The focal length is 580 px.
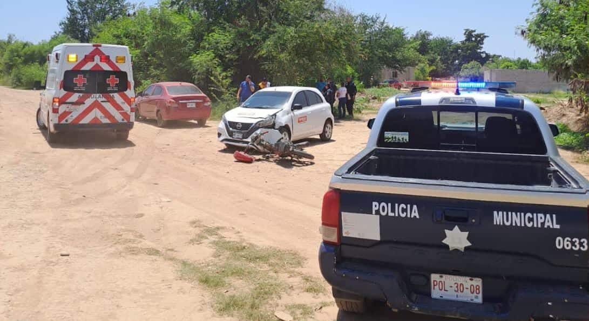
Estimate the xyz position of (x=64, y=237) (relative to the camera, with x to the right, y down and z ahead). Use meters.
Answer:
(-2.85, 0.96, 7.24)

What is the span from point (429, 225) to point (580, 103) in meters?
15.7

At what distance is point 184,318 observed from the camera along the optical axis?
502 cm

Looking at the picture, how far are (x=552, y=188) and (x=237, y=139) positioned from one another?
1076 centimetres

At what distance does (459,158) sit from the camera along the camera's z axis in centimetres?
516

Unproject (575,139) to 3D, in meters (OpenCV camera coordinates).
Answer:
(8.25, -0.62, 17.17)

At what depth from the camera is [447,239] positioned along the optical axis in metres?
3.92

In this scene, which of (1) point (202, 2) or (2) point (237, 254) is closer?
(2) point (237, 254)

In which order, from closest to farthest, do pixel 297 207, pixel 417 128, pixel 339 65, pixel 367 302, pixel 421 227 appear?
1. pixel 421 227
2. pixel 367 302
3. pixel 417 128
4. pixel 297 207
5. pixel 339 65

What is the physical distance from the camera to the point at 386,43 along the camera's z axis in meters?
61.1

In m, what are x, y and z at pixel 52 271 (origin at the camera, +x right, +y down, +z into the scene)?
(-2.50, 1.15, 6.04)

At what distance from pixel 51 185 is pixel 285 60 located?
15474mm

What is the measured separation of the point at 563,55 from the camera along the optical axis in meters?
16.7

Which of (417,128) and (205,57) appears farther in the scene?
(205,57)

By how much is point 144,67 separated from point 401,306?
100 ft

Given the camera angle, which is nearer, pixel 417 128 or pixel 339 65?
pixel 417 128

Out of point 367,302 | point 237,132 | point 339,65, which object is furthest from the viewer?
point 339,65

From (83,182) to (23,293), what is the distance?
18.3ft

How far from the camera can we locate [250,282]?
5879 mm

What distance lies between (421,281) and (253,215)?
4816 millimetres

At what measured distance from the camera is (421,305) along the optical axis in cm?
402

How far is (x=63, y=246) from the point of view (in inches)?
271

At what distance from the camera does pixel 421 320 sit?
4961 mm
